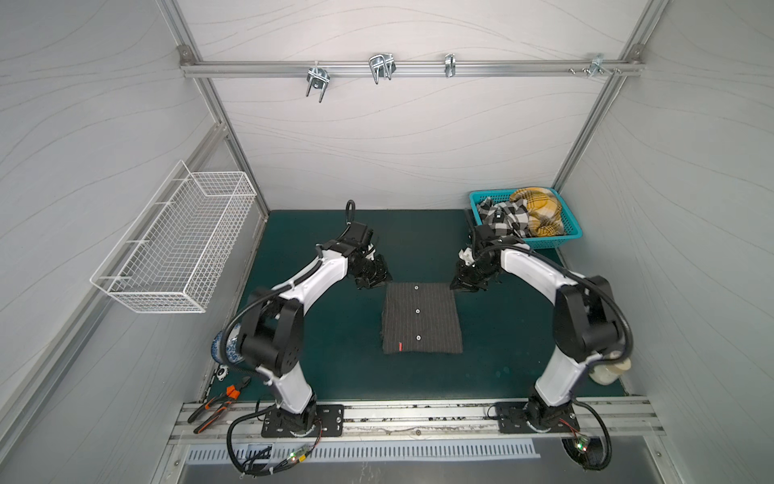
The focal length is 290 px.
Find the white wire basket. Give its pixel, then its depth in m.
(174, 257), 0.697 m
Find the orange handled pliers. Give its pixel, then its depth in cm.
(232, 392), 78.1 cm
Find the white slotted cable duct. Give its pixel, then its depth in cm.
(459, 449), 71.7 cm
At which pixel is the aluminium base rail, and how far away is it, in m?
(366, 420), 0.762 m
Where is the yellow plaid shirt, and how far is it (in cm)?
(544, 207), 108.4 cm
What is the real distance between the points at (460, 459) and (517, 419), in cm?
17.3
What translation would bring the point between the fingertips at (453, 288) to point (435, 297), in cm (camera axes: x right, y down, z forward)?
-5.0, 3.6, 4.0
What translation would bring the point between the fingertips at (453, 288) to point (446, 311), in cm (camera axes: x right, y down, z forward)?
-2.1, 7.0, 0.4
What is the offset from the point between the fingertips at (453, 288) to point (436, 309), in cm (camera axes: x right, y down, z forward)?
-5.2, 6.5, 0.4
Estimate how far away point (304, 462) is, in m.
0.69
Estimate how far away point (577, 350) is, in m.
0.50
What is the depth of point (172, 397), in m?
0.73
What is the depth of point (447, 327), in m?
0.89
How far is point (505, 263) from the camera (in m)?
0.67
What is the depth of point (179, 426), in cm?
74.9
